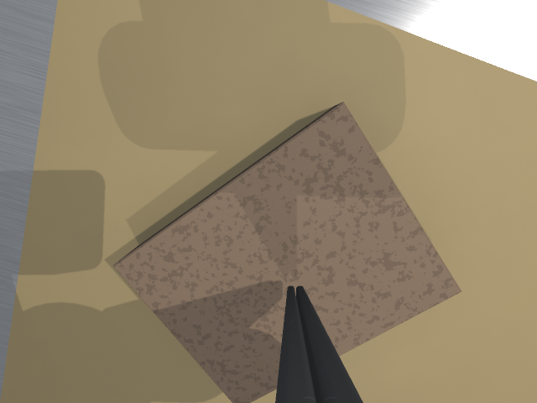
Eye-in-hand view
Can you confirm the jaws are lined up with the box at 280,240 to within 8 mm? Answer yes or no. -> no
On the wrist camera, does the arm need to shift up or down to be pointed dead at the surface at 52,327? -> down
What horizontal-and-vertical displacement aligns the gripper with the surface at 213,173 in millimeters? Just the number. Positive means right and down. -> (-39, -44)
